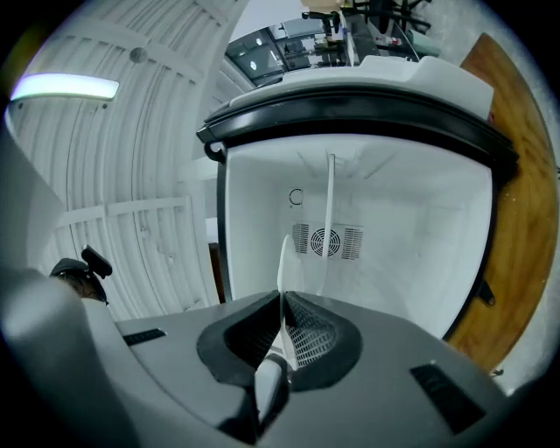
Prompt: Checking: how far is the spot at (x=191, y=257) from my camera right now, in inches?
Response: 81.8 inches

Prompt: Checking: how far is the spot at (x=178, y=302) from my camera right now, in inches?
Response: 76.2 inches

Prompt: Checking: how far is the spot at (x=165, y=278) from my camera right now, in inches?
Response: 69.3 inches

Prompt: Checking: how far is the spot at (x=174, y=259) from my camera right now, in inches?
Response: 76.1 inches

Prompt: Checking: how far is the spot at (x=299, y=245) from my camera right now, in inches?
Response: 15.1 inches

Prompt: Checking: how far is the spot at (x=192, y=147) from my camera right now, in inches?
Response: 68.2 inches

